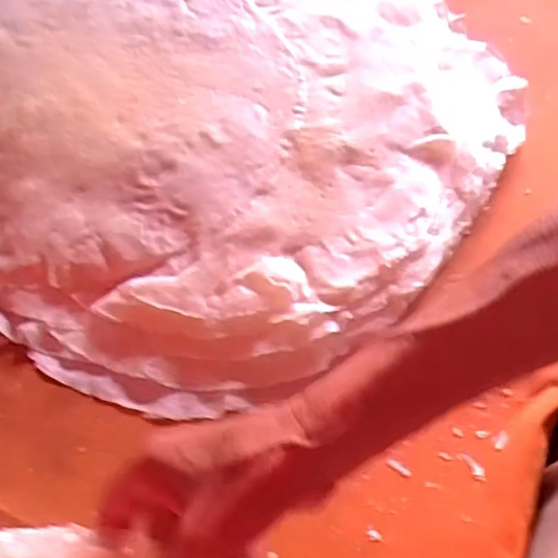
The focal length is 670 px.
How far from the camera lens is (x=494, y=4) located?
72.4cm

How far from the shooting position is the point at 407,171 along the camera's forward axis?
0.531 metres

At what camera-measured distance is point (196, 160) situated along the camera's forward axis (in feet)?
1.754

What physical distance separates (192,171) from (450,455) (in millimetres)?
287

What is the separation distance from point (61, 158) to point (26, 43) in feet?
0.524

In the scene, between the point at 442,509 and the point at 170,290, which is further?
the point at 170,290

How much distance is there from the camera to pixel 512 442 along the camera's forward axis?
0.443m

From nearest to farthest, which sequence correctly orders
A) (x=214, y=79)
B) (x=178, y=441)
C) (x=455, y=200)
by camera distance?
(x=178, y=441), (x=455, y=200), (x=214, y=79)

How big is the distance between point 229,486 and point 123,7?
1.734 ft

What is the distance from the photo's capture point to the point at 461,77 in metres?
0.629

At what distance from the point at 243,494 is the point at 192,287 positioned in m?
0.224

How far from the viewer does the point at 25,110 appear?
573 millimetres

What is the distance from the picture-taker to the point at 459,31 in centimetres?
67.3

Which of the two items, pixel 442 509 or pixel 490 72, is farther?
pixel 490 72

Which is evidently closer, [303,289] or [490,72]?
[303,289]

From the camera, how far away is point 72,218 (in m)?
0.514

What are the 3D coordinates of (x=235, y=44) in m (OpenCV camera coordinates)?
(-0.039, -0.208, 0.618)

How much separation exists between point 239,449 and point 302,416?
3.2 cm

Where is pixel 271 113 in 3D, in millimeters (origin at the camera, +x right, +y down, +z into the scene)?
(-6, -134, 561)

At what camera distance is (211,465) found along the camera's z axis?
29.3cm

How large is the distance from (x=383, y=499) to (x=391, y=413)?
141 millimetres

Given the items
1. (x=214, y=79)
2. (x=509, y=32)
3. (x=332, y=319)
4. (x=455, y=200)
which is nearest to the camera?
(x=332, y=319)

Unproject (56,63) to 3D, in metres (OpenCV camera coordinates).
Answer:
(-0.198, -0.190, 0.614)
